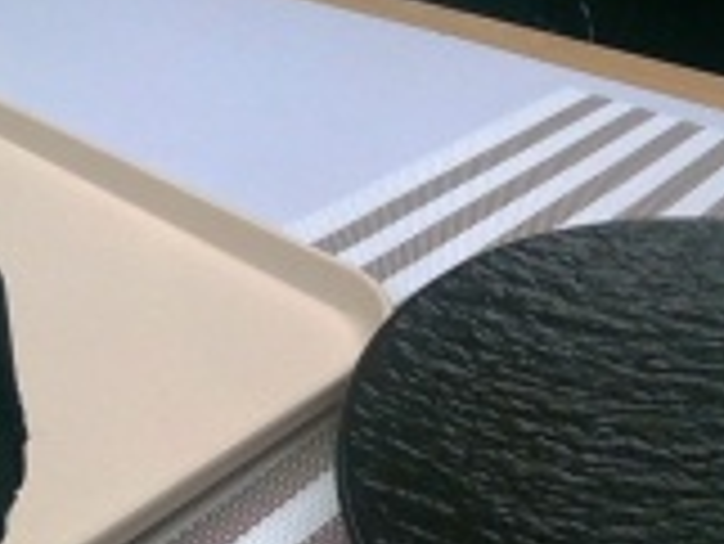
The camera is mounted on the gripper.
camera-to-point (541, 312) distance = 27 centimetres
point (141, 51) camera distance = 50 centimetres
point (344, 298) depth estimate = 29 centimetres
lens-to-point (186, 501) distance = 22 centimetres
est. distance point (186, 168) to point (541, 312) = 17 centimetres
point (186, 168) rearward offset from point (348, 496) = 19 centimetres
